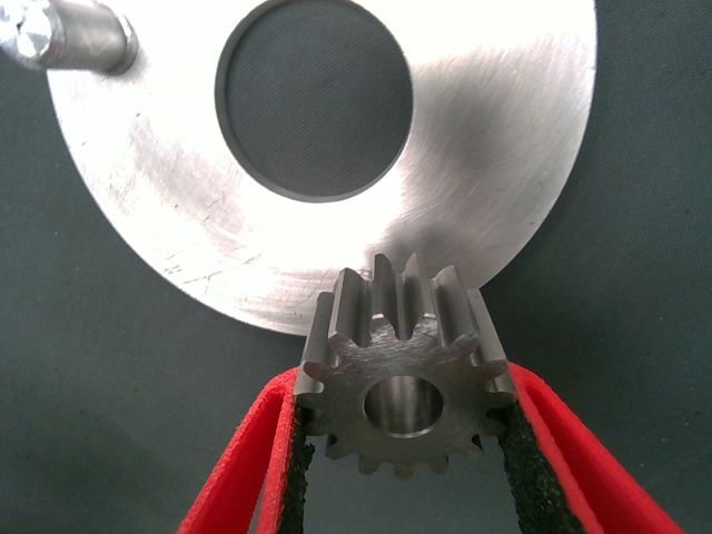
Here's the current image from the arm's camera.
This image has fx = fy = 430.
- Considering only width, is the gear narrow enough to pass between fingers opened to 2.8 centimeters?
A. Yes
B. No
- B.
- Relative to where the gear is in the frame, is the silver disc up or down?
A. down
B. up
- B.
